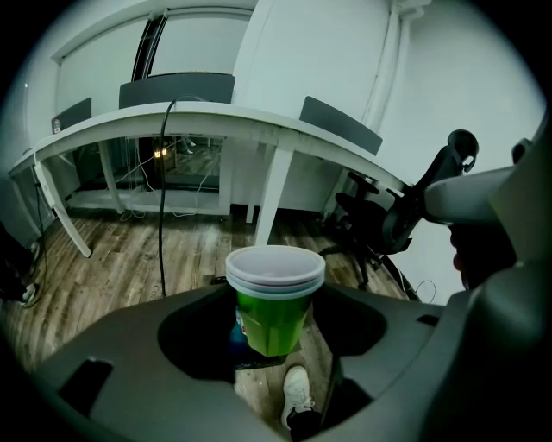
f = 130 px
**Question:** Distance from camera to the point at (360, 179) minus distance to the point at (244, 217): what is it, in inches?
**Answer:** approx. -17.3 inches

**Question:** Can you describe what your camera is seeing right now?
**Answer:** A stack of plastic cups is in front of a dark gripper, with long white desks, grey partitions, a black office chair and a wood-look floor in the background.

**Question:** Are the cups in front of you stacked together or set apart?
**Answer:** Stacked together

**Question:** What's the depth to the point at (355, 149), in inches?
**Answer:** approx. 12.5 inches

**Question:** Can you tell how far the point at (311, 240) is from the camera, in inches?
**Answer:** approx. 44.5 inches

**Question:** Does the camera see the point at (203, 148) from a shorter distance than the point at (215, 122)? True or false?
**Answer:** false

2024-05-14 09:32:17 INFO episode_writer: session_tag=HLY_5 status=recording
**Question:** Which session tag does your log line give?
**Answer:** HLY_5

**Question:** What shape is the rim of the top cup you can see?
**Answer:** Round

